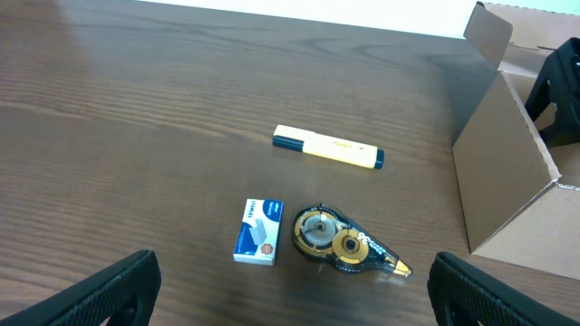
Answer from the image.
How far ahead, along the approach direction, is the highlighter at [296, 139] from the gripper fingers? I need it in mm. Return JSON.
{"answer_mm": 217}
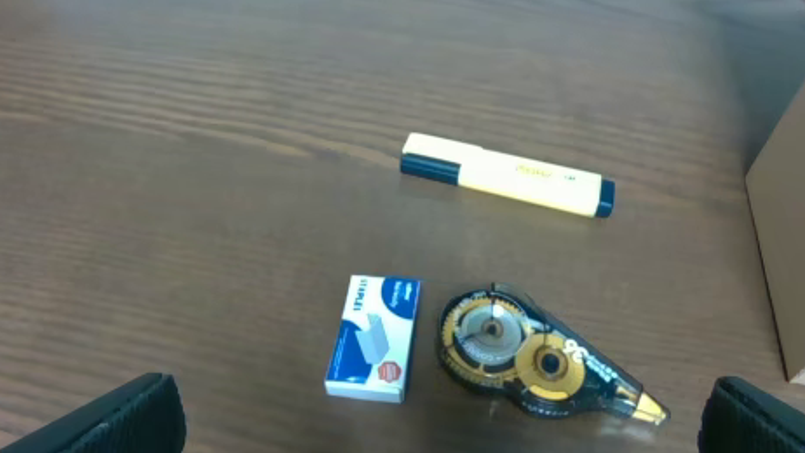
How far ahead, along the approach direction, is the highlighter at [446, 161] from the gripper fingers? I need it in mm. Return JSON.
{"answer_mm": 217}
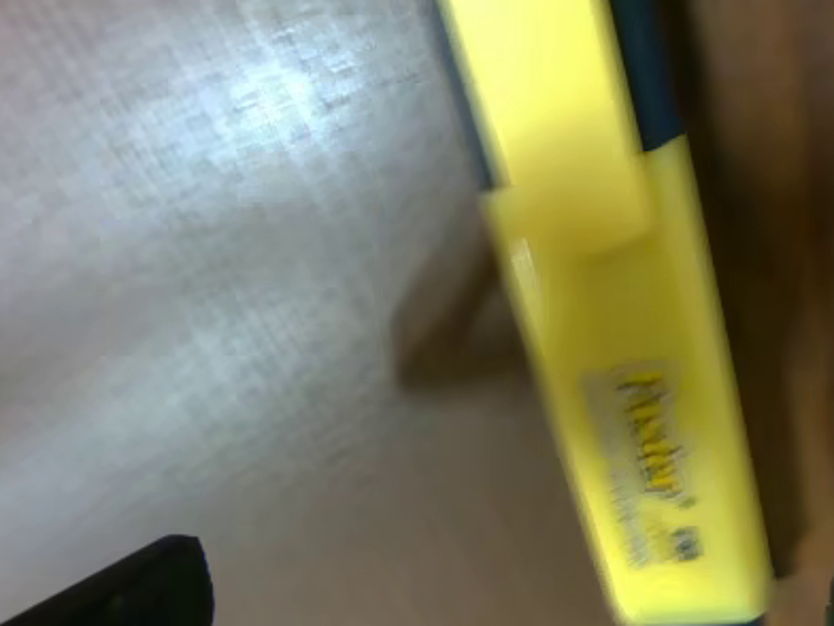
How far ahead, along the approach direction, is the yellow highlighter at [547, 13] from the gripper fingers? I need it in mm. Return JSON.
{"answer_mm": 7}
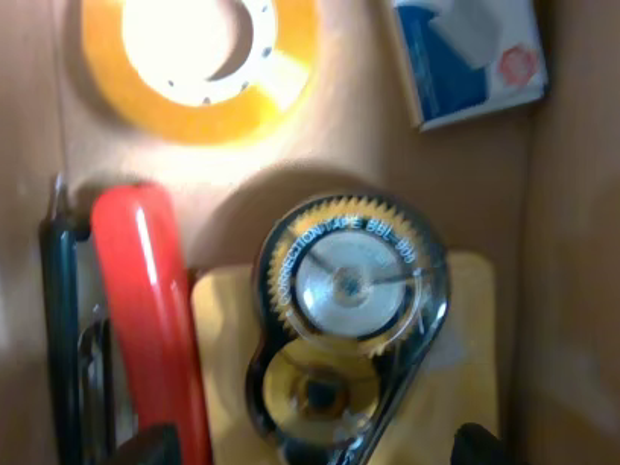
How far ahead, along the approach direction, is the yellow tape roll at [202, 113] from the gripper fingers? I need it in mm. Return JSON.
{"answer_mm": 56}
